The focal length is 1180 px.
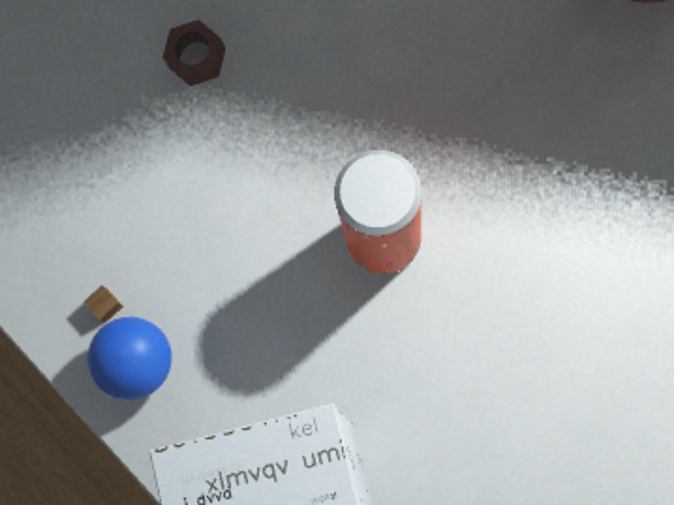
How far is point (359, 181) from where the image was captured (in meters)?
0.708

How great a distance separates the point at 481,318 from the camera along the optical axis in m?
0.821

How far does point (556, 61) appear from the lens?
2.804 ft

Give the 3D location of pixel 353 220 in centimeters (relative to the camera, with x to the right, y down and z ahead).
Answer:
(1.0, -1.9, 70.4)

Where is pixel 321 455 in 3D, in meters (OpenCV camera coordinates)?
(-0.008, 0.110, 0.633)

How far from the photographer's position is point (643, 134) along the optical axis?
0.839 m

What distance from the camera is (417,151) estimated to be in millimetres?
848

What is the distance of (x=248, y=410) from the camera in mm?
819

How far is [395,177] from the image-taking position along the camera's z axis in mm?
707

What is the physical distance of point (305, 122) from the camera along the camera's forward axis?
85.8 cm

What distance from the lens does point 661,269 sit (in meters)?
0.819

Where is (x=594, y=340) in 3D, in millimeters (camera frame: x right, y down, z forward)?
(179, 61, 812)
